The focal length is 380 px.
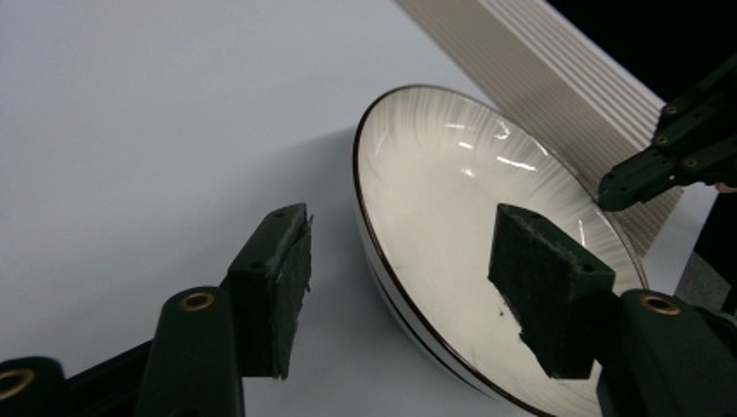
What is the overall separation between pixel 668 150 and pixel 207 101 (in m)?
0.280

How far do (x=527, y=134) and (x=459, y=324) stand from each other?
0.472 feet

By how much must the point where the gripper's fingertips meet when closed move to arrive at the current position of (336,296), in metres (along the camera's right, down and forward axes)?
(-0.026, 0.038, 0.081)

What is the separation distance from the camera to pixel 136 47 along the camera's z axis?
228 millimetres

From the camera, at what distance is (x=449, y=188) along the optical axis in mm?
244

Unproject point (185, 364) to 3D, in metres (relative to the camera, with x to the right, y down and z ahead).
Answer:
(-0.026, 0.022, 0.052)

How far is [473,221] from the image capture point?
9.48 inches

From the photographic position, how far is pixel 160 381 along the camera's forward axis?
0.050m

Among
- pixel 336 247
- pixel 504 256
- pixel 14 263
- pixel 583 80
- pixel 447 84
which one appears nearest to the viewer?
pixel 504 256

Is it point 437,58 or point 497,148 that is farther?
point 437,58

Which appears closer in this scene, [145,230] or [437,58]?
[145,230]

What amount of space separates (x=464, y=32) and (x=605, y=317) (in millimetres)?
402

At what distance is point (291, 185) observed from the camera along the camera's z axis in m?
0.219

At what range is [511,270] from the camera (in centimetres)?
9.3

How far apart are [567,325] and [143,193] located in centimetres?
18.8

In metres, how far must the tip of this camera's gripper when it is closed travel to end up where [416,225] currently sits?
0.105

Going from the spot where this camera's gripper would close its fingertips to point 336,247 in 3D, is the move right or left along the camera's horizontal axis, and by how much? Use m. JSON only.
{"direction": "left", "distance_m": 0.027}

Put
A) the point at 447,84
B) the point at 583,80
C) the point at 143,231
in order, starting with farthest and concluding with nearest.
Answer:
the point at 583,80
the point at 447,84
the point at 143,231

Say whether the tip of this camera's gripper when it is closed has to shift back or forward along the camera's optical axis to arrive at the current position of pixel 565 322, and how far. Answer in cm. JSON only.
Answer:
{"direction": "back", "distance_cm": 4.1}

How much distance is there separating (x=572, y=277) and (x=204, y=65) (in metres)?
0.248

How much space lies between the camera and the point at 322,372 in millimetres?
173

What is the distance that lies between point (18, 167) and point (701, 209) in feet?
1.803

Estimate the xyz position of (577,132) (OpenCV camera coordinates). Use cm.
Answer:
(21.1, -7.7, 37.9)

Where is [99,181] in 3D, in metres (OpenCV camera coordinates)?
(-0.128, -0.013, 0.178)

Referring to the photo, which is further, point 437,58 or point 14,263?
point 437,58

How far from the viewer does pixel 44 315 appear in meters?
0.142

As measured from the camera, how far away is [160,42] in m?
0.238
